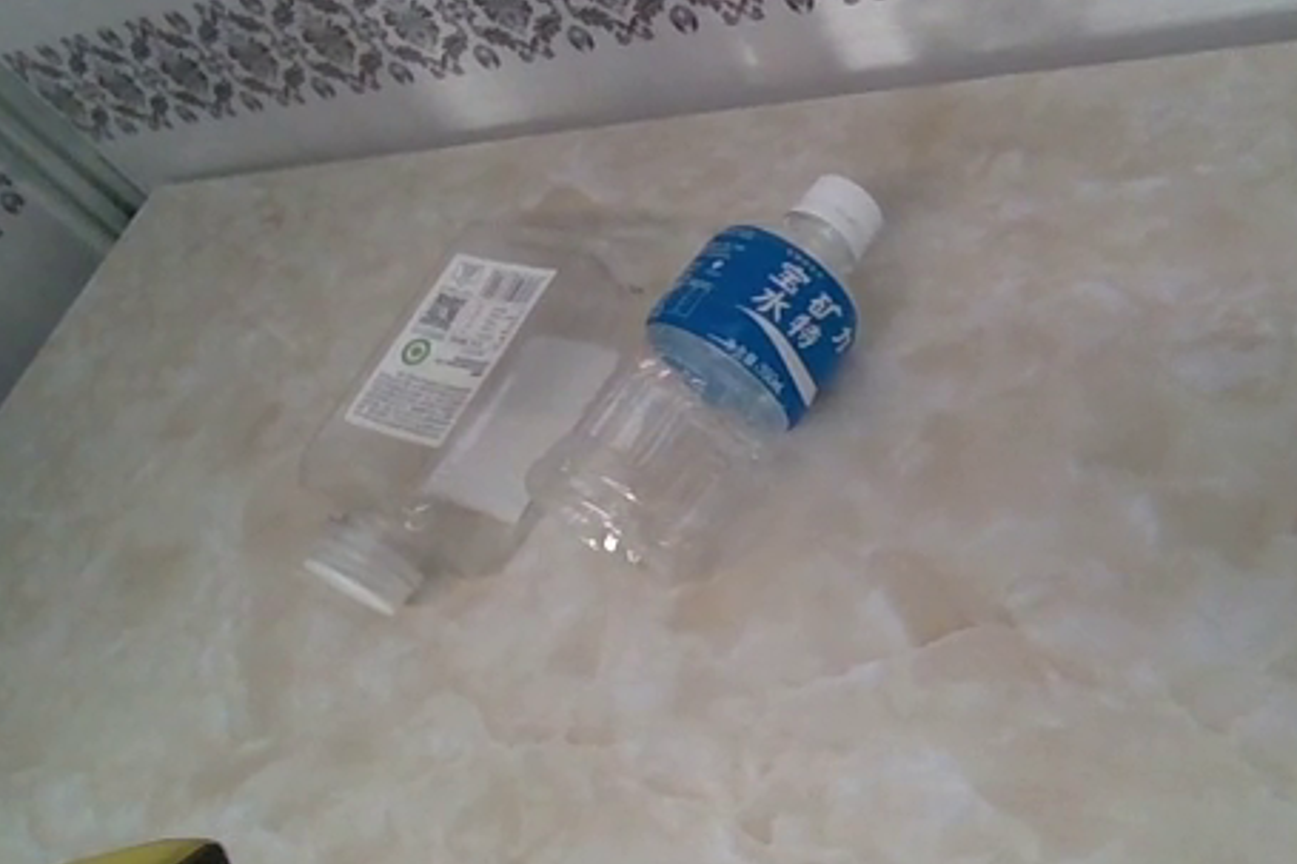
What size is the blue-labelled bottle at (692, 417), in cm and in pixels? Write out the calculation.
Physical size ~ 16.4 cm
Opposite edges: (595, 549), (861, 189)
Apparent size = sqrt((861 - 595)**2 + (549 - 189)**2) = 448 px
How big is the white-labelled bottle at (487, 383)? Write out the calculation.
Physical size ~ 15.3 cm
Opposite edges: (348, 593), (574, 253)
Apparent size = sqrt((574 - 348)**2 + (593 - 253)**2) = 408 px
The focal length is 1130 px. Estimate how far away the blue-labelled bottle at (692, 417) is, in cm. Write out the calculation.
Distance = focal length * physical size / apparent size = 1130 * 16.4 / 448 = 41.4 cm
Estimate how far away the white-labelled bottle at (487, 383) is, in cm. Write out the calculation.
Distance = focal length * physical size / apparent size = 1130 * 15.3 / 408 = 42.4 cm
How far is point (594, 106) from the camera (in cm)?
58.4
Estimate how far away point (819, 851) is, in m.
0.326
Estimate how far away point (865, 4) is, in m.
0.487
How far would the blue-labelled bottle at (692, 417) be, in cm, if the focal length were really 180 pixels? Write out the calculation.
Distance = focal length * physical size / apparent size = 180 * 16.4 / 448 = 6.6 cm
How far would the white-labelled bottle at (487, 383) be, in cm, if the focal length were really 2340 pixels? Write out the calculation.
Distance = focal length * physical size / apparent size = 2340 * 15.3 / 408 = 87.8 cm
